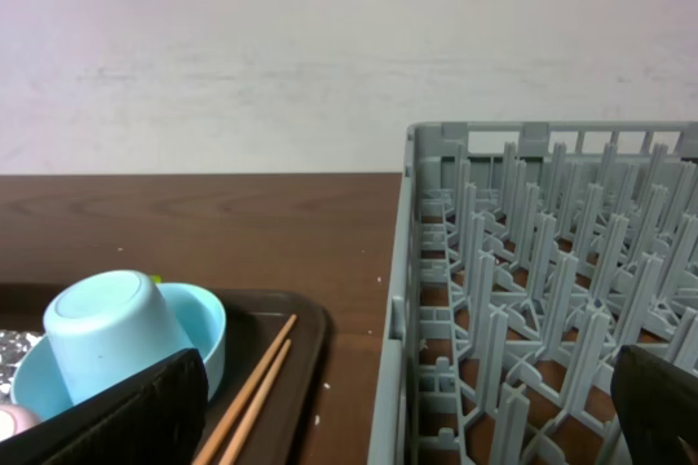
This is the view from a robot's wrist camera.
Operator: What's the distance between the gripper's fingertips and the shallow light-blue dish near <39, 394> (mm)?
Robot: 272 millimeters
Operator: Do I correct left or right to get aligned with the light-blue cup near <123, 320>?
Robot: left
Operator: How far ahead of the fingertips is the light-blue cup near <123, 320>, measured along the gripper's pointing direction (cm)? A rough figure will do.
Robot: 12 centimeters
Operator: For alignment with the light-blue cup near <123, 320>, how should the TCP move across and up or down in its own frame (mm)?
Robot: 155 millimeters to the left / 72 millimeters down
